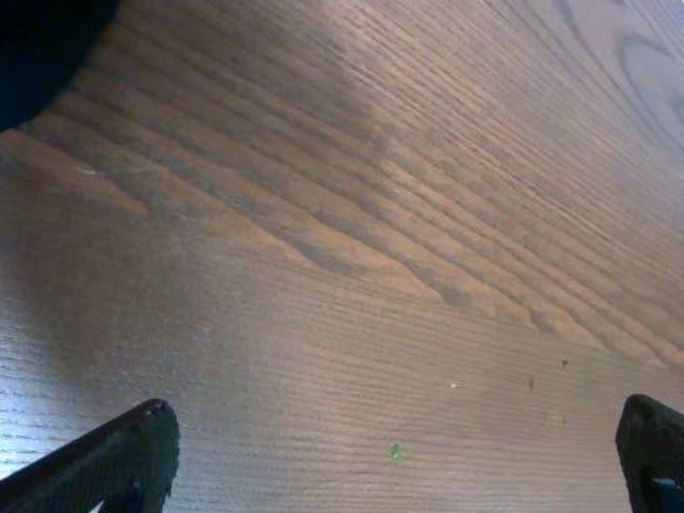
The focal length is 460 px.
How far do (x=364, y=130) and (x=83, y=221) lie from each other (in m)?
0.134

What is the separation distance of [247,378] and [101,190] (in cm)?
9.7

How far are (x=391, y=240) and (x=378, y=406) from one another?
3.51 inches

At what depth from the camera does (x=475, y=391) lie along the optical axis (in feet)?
0.919

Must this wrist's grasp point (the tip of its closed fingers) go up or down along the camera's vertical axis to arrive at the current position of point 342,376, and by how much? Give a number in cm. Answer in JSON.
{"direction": "down", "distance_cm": 2.7}

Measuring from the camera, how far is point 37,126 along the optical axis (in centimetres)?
17.6

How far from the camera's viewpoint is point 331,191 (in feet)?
0.763

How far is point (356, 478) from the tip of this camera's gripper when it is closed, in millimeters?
165

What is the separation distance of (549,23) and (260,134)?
23.8 centimetres

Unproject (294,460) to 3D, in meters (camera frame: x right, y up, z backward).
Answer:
(-0.022, -0.097, -0.223)

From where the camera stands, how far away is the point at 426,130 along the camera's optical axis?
0.262 metres

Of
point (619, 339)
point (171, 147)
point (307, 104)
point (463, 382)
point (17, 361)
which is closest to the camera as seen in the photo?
point (17, 361)

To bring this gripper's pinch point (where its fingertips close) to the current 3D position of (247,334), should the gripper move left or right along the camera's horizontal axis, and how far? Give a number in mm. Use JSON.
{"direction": "left", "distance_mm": 50}

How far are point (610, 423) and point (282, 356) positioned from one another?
11.54 inches

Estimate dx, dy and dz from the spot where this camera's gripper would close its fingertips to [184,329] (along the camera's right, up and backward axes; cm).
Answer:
(-7.4, 0.3, -10.5)

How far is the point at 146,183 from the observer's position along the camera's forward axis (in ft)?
0.632

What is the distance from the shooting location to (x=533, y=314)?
307 millimetres

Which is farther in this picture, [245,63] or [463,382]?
[463,382]

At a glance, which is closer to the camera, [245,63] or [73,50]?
[73,50]

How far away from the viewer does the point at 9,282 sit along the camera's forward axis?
0.564 feet

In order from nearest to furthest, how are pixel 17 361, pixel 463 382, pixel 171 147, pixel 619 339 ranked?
pixel 17 361, pixel 171 147, pixel 463 382, pixel 619 339

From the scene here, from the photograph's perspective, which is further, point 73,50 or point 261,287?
point 261,287

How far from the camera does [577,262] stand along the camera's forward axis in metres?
0.332

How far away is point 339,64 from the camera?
0.771 ft

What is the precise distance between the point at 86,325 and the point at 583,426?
0.335 metres

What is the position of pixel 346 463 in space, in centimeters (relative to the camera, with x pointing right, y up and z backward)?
(0.3, -10.6, -23.6)

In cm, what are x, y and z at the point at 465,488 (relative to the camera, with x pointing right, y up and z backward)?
(7.6, -14.2, -27.6)
